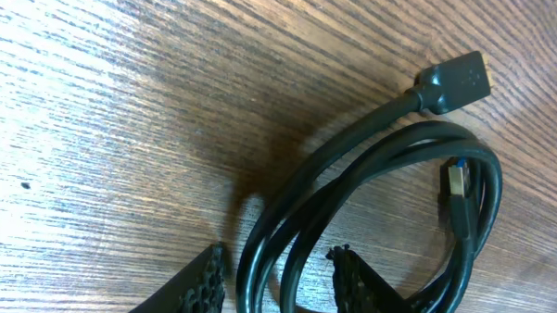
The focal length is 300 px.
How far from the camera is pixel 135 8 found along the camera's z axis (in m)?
0.066

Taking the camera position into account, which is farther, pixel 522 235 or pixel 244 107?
pixel 522 235

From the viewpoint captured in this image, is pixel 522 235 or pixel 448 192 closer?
pixel 448 192

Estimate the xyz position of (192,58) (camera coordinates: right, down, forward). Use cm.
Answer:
(-2.1, -2.4, 7.3)

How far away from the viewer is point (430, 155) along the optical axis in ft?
0.318

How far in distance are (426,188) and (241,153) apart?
77 millimetres

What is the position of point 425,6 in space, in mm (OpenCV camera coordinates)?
(44, -45, 88)

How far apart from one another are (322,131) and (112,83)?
5.7 centimetres

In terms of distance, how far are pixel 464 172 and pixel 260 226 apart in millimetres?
82

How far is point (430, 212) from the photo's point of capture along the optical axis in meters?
0.123

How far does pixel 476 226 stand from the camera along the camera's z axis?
12.4 cm

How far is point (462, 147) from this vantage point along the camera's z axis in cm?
10.0

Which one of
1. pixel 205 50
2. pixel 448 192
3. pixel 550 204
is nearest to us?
pixel 205 50

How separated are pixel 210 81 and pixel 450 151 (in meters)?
0.080

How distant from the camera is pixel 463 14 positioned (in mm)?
93

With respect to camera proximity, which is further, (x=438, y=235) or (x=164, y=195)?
(x=438, y=235)

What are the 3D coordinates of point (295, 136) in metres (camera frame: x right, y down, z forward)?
(0.005, -0.006, 0.090)

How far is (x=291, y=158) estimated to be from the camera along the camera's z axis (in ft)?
0.303

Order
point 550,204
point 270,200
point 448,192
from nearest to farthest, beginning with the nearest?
point 270,200
point 448,192
point 550,204

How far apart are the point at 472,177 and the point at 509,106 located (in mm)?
31

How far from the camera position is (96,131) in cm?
7.2

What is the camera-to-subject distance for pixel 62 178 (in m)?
0.074

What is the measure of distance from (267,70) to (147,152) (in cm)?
3.8
